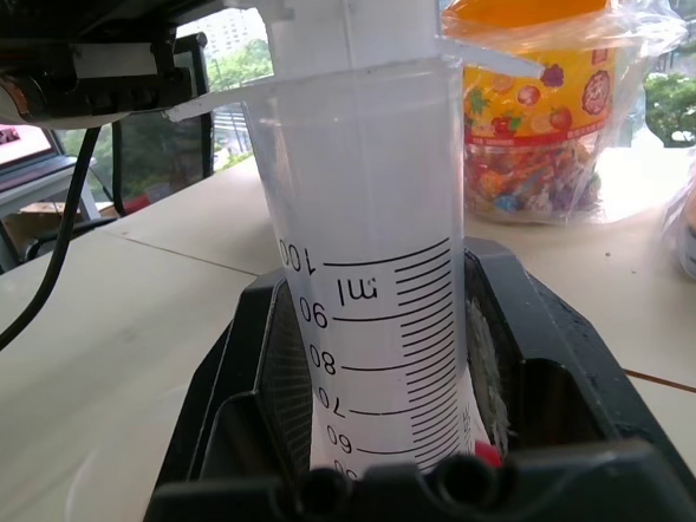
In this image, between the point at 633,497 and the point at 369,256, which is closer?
the point at 633,497

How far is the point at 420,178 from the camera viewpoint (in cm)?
7.1

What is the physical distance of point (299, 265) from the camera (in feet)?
0.255

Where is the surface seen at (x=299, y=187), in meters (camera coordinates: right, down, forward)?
(-0.007, -0.011, 0.071)

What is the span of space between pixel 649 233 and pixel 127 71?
40.8 cm

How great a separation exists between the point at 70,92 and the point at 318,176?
0.236 ft

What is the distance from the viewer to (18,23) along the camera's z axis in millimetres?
89

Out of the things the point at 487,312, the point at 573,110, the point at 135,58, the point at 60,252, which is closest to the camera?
the point at 487,312

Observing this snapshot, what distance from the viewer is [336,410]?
0.090m

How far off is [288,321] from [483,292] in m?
0.034

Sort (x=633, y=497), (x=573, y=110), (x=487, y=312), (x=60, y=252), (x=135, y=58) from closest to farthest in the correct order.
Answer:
(x=633, y=497)
(x=487, y=312)
(x=135, y=58)
(x=60, y=252)
(x=573, y=110)

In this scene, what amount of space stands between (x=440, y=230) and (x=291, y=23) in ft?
0.126

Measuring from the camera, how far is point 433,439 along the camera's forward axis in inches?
3.57

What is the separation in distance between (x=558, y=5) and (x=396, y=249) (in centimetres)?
35.1

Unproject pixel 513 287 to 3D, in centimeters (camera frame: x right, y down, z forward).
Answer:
(2.5, 0.4, 7.2)

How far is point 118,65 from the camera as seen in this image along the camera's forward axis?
0.350 ft

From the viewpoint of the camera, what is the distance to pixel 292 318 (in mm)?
86

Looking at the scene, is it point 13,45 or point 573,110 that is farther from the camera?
point 573,110

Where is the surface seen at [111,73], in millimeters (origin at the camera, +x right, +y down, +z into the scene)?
(-56, -44, 107)

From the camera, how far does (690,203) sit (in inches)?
11.96

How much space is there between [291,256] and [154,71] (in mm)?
70

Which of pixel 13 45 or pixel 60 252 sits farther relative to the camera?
pixel 60 252

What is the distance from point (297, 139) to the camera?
6.8cm
